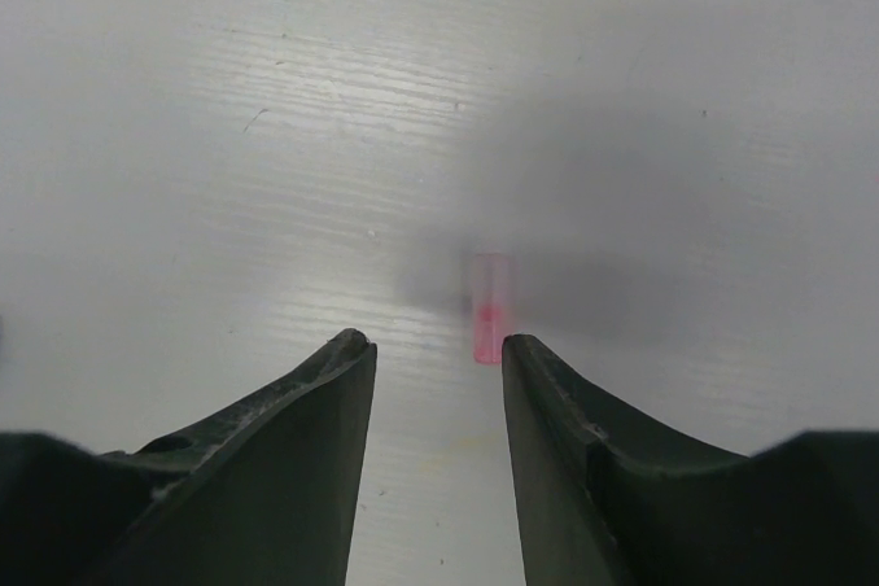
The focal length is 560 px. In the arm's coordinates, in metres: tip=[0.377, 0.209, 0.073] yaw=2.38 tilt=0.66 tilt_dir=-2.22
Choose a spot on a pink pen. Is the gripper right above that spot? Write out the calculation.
Pink pen: pixel (493, 269)
Going straight down, the gripper lands at: (451, 289)
Gap right in the picture ≈ 0.015 m
Gap up in the picture ≈ 0.007 m
Picture right, in the arm's axes = (cos(yaw), sin(yaw)) = (cos(2.38), sin(2.38)) = (-0.724, 0.690)
Picture up, in the arm's axes = (-sin(yaw), cos(yaw)) = (-0.690, -0.724)
Move = gap right · picture right + gap up · picture up = 0.015 · (-0.724, 0.690) + 0.007 · (-0.690, -0.724) = (-0.016, 0.005) m
Target = tip + move = (0.377, 0.209) + (-0.016, 0.005) = (0.361, 0.214) m
Length of the move = √((-0.016)² + 0.005²) = 0.017 m
Lined up (within 0.02 m)? 0.017 < 0.02, so yes
